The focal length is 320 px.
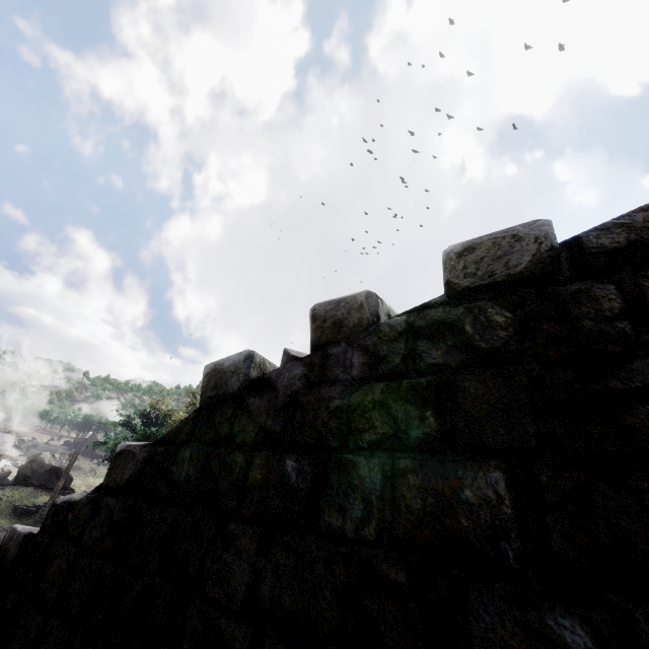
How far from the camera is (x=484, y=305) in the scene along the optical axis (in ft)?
6.64

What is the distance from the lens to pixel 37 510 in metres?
23.6

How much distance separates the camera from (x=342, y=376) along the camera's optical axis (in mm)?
2373

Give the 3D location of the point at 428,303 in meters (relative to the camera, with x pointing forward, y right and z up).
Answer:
(2.27, 0.73, 0.15)

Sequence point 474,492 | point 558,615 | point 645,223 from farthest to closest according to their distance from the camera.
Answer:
1. point 645,223
2. point 474,492
3. point 558,615

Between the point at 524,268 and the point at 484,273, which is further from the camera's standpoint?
the point at 484,273

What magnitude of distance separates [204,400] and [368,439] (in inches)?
71.3

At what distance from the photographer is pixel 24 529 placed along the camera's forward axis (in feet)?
12.2

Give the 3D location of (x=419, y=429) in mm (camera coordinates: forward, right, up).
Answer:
(1867, 546, -604)

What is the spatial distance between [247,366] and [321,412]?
1015 mm

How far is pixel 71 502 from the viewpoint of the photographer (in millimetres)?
3783

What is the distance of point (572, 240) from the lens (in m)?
1.92

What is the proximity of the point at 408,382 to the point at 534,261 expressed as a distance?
105 centimetres

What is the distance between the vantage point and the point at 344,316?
261 cm

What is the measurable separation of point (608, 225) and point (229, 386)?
2982 millimetres

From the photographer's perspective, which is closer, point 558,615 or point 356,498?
point 558,615

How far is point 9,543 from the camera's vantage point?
370 cm

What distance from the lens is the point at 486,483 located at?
1.56 metres

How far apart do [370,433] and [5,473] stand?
54.2 m

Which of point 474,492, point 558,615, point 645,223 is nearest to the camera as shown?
point 558,615

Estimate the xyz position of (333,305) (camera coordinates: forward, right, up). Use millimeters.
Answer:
(2699, 72, 156)

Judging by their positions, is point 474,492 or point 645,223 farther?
point 645,223

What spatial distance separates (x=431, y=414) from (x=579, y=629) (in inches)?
37.8
